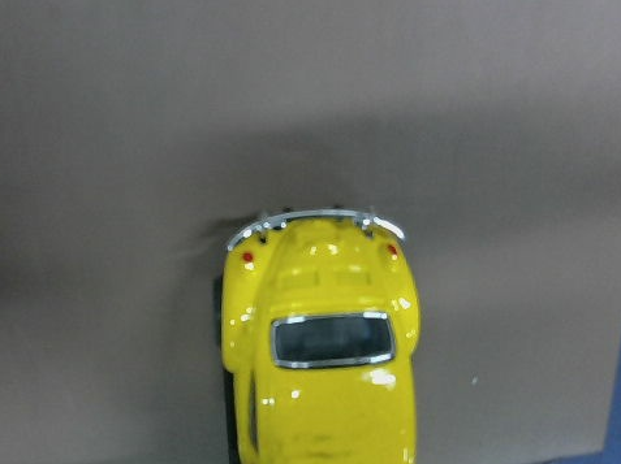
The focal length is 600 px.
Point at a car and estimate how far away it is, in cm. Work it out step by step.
Position in the image: (320, 320)
Endpoints: (232, 404), (414, 404)
Size in pixels = 414 - 232 = 182 px
Actual size ≈ 4.0 cm
Depth = focal length × actual size / size in pixels = 600 × 4.0 / 182 = 13.2 cm
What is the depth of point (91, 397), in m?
0.16
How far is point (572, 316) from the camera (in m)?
0.17
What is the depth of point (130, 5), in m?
0.13
